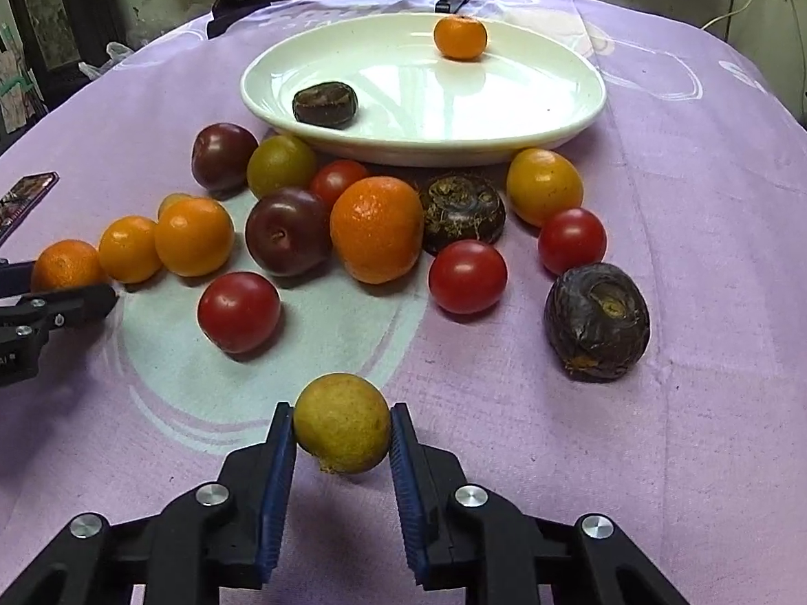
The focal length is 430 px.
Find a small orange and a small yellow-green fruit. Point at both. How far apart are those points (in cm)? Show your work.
Small orange: at (459, 37), depth ≈ 28.7 cm
Small yellow-green fruit: at (342, 423), depth ≈ 10.7 cm
Gap across the image ≈ 26.9 cm
Depth gap = 28.7 - 10.7 = 18.0 cm
Straight-line distance = √(gap across the image² + depth gap²) = √(26.9² + 18.0²) = 32.4 cm
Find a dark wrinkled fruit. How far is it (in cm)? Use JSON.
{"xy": [325, 104], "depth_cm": 23.4}
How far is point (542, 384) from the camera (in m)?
0.14
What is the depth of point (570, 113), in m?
0.23
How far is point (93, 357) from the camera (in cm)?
17.9
